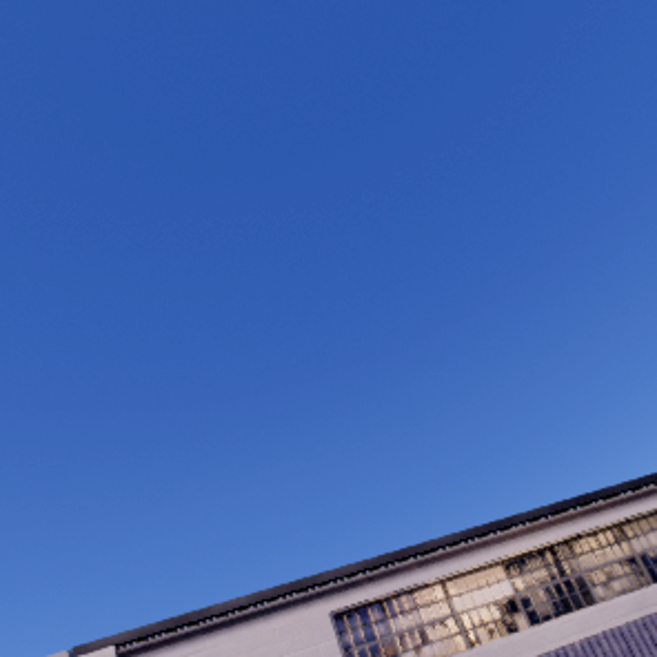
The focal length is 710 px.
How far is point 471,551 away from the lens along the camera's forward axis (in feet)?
42.2

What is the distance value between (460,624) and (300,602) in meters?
2.92

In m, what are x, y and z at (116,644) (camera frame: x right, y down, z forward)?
(-3.50, 5.42, 12.00)

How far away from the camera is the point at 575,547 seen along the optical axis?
509 inches

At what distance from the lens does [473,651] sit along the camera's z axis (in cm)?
1150

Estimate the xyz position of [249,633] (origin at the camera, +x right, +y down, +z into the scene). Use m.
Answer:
(-1.36, 5.41, 12.07)

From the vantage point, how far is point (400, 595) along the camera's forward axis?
492 inches

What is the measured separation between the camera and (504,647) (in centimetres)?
1150

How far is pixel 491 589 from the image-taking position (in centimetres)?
1244

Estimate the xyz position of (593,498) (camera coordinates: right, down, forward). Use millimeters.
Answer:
(5385, 3517, 13393)

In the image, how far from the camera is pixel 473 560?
1274 centimetres

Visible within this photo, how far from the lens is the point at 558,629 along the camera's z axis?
11.6 m

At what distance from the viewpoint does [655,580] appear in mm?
12299
